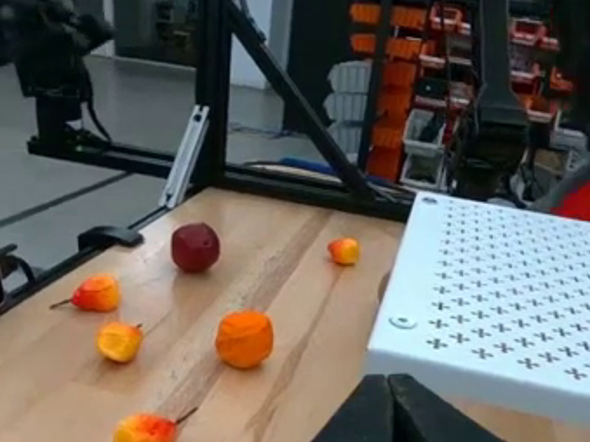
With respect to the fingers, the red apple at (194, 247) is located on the left.
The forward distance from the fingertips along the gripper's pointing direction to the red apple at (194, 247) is 415mm.
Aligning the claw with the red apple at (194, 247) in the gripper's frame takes 139mm left and 83mm down.
